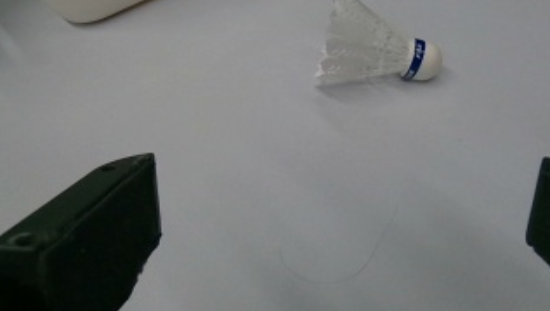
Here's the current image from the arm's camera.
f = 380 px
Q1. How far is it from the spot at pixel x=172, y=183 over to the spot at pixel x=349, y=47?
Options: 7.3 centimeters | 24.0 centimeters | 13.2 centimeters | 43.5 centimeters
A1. 13.2 centimeters

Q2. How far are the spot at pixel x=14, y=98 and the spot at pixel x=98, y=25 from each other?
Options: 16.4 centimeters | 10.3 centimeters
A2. 10.3 centimeters

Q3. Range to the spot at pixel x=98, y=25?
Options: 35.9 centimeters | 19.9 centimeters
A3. 35.9 centimeters

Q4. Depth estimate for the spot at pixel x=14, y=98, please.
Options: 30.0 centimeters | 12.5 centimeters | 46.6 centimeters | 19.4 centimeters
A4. 30.0 centimeters

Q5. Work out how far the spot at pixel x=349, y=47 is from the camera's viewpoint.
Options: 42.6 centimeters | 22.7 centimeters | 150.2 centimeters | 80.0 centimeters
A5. 22.7 centimeters

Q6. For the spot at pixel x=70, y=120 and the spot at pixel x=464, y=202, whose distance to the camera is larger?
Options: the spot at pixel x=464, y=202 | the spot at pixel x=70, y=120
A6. the spot at pixel x=70, y=120

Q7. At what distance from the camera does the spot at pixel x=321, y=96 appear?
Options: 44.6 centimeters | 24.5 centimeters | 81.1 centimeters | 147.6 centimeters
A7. 24.5 centimeters

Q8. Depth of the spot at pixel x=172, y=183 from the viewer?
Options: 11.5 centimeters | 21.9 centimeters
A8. 21.9 centimeters

